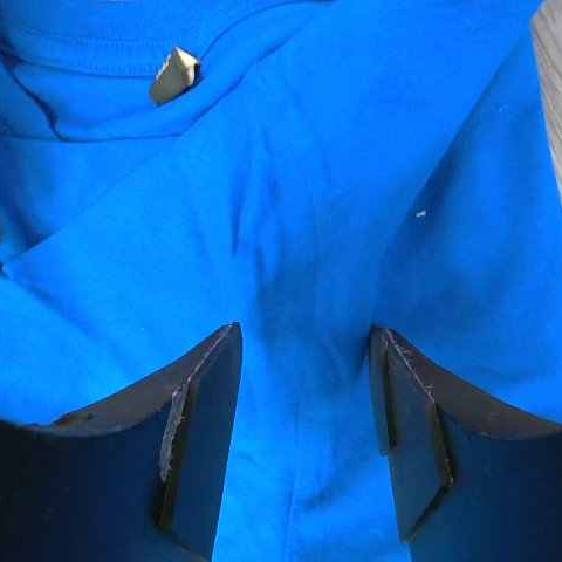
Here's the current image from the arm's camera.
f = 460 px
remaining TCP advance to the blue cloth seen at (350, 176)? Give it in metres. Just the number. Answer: 0.034
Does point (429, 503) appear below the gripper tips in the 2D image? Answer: yes
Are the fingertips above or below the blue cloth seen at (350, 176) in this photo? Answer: below
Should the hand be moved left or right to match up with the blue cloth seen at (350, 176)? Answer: right
